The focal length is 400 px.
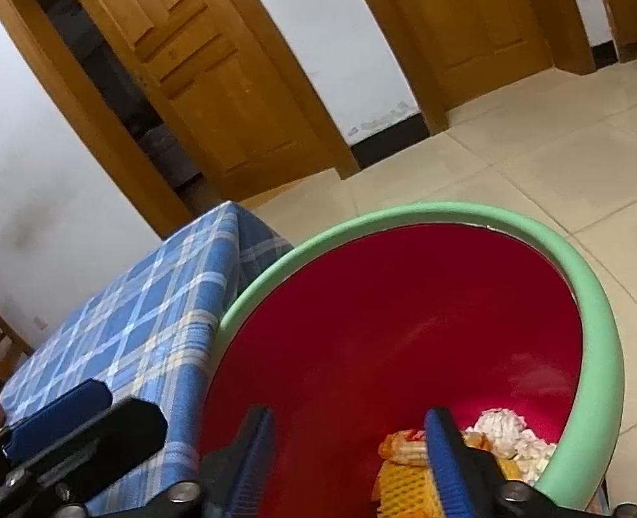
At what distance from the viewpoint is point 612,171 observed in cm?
93.7

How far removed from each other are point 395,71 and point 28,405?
5.421 feet

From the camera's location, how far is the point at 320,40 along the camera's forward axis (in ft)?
4.754

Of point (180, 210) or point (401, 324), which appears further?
point (180, 210)

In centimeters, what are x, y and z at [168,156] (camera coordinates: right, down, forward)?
(-120.7, -84.6, 300.4)

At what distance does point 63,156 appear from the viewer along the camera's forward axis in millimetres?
1574

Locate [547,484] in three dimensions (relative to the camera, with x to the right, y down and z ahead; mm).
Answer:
(61, 59, 82)

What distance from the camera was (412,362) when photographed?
12.29 inches

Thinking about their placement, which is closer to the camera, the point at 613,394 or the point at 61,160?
the point at 613,394

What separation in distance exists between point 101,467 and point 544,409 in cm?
30.4

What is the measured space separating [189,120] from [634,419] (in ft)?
7.318

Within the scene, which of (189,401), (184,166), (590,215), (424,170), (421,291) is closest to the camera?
(189,401)

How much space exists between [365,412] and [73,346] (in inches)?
12.96

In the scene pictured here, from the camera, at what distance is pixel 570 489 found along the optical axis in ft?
0.258

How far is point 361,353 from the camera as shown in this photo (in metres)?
0.310

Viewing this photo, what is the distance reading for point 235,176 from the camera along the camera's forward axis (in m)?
2.199

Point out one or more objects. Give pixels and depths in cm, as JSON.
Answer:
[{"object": "red basin", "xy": [590, 386], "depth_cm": 9.5}]

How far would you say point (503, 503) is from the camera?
0.063m
